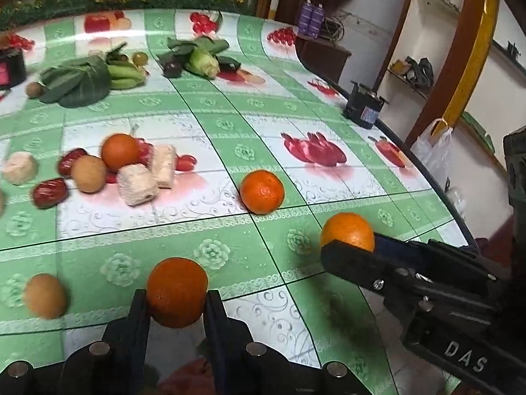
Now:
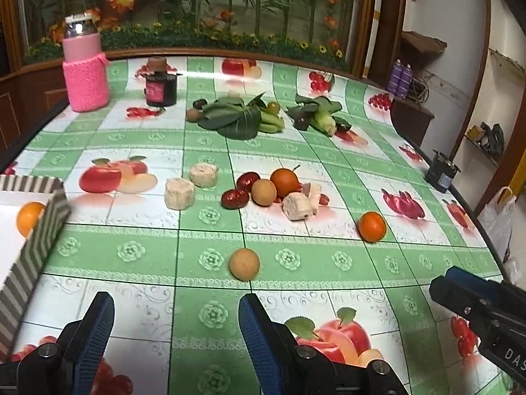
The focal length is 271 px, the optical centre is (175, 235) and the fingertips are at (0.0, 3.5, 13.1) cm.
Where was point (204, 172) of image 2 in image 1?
[15, 165]
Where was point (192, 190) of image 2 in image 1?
out of view
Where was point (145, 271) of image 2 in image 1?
out of view
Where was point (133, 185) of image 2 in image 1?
out of view
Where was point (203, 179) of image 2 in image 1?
[14, 174]
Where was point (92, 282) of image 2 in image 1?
out of view
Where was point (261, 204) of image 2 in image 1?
[87, 191]
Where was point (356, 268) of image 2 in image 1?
[236, 261]
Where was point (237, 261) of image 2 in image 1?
[33, 293]
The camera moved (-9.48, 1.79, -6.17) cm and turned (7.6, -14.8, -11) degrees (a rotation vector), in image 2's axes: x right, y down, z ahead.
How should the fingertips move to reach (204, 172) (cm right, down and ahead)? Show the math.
Match in image 1: (15, 165)
Lens distortion: too large to triangulate
Depth by eye ≈ 27.5 cm
Right of the camera = (x - centre x) × depth / focal length = (204 - 175) × 27.5 / 271 = 2.9 cm
Down from the camera = (y - centre y) × depth / focal length = (172 - 235) × 27.5 / 271 = -6.4 cm
Offset = (right, down, depth) - fingertips = (2.9, -6.4, 27.5) - (0.0, 3.5, 13.1) = (2.9, -9.9, 14.4) cm
Between the fingers? no
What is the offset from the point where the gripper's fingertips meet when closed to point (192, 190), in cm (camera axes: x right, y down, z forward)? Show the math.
Match in image 1: out of view, so can't triangulate
Depth by eye ≈ 25.4 cm
Right of the camera = (x - centre x) × depth / focal length = (192 - 175) × 25.4 / 271 = 1.6 cm
Down from the camera = (y - centre y) × depth / focal length = (190 - 235) × 25.4 / 271 = -4.2 cm
Offset = (right, down, depth) - fingertips = (1.6, -4.2, 25.4) - (0.0, 3.5, 13.1) = (1.6, -7.7, 12.3) cm
Between the fingers? no
